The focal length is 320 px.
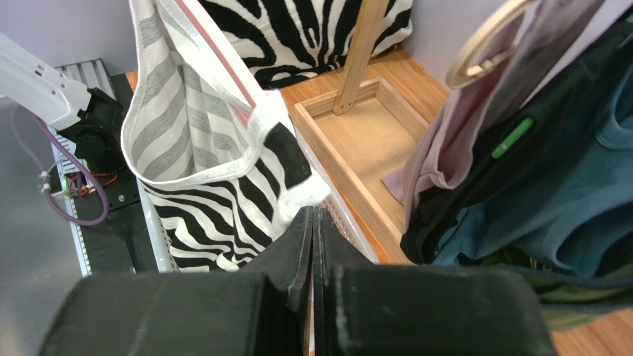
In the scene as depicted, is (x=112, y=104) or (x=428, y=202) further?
(x=112, y=104)

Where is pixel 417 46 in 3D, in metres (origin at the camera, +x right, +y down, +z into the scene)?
(0.287, -0.356, 0.865)

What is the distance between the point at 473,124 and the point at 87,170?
59.5cm

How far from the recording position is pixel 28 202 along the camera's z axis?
52.8 cm

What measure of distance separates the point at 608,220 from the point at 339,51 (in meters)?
0.630

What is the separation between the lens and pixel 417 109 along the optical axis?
0.782 metres

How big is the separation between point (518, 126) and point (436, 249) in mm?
243

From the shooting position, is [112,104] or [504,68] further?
[112,104]

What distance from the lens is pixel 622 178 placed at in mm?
240

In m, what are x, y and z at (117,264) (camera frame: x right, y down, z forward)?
(-0.302, 0.137, 0.490)

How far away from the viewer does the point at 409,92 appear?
813mm

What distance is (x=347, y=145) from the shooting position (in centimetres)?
68.5

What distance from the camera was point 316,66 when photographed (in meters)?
0.784

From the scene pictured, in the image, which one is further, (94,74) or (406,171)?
(94,74)

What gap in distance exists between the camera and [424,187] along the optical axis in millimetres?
416

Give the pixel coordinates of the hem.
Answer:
(306, 194)

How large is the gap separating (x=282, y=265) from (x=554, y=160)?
41.2 centimetres

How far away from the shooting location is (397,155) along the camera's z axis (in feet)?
2.250
